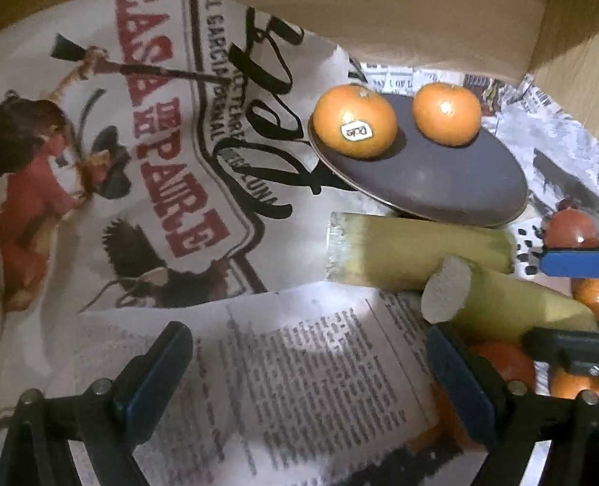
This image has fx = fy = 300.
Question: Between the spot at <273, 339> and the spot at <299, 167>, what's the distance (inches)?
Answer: around 5 inches

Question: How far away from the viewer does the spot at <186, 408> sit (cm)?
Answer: around 11 centimeters

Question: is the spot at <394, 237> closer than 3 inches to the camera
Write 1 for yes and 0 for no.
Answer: 0

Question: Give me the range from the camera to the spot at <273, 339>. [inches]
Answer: around 5 inches

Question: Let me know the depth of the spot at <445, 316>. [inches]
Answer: around 4 inches

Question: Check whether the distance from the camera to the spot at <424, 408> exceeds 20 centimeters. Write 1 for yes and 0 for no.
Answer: 0

